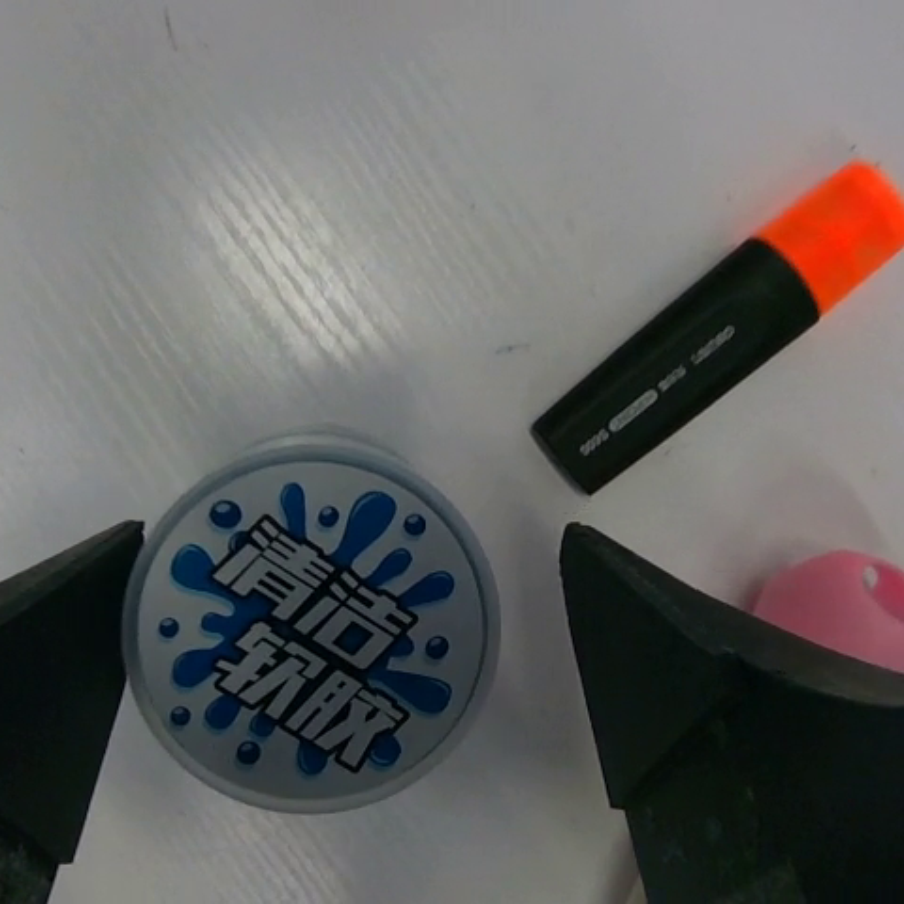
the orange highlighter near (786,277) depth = 176 mm
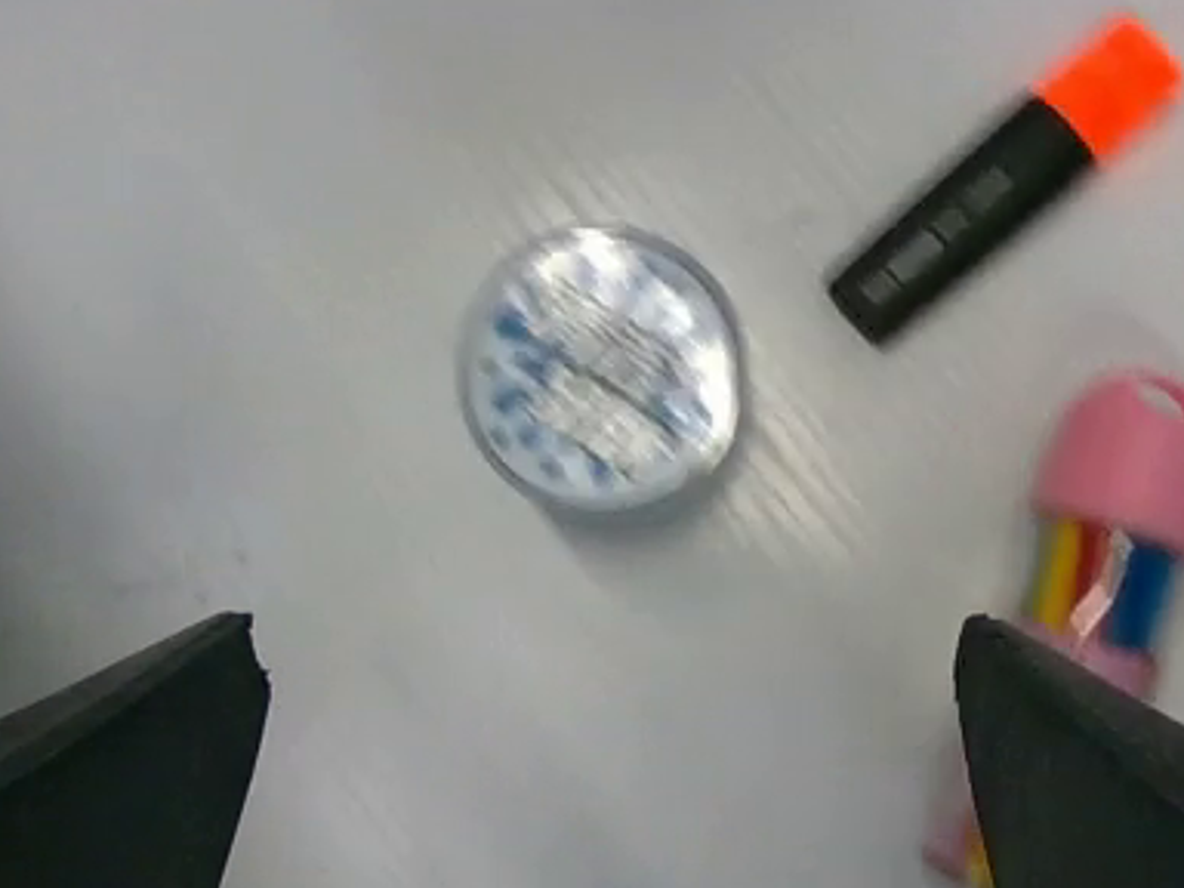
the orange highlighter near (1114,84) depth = 312 mm
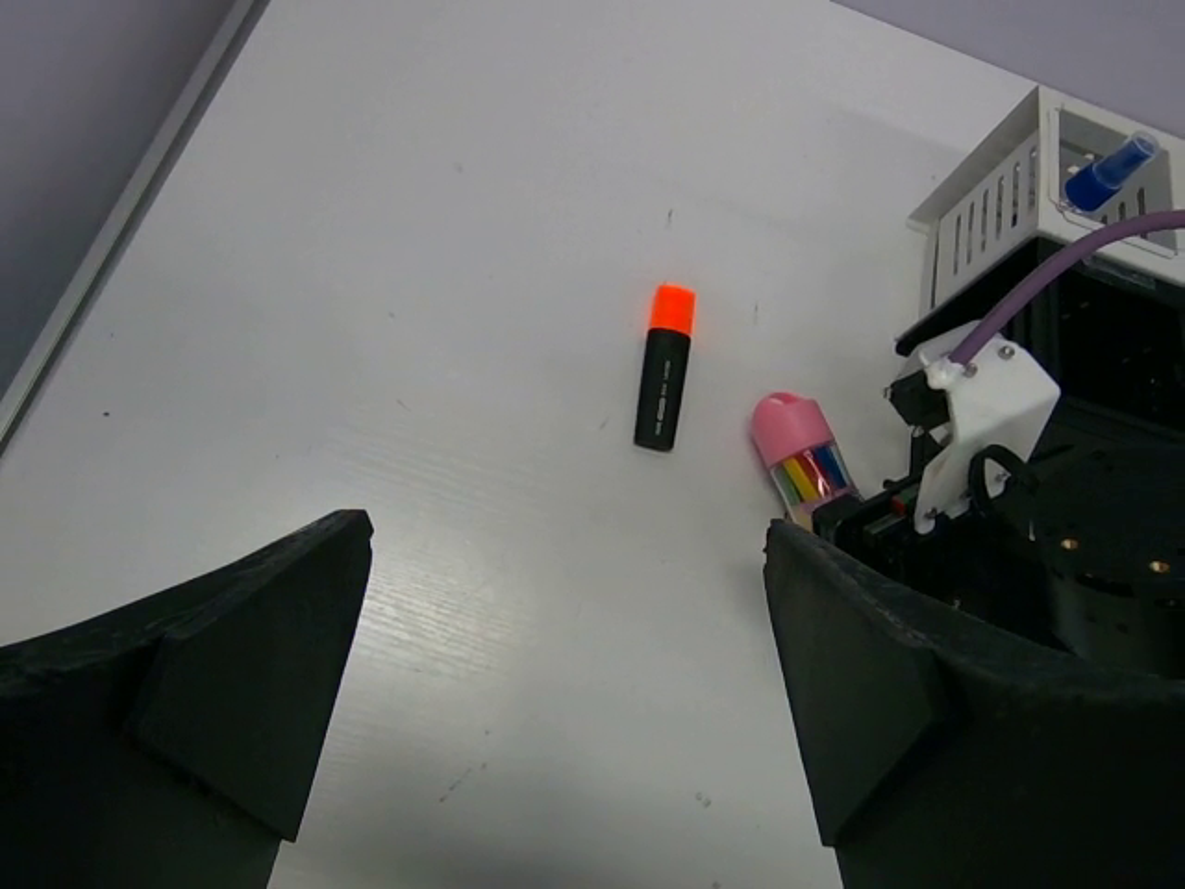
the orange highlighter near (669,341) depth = 439 mm
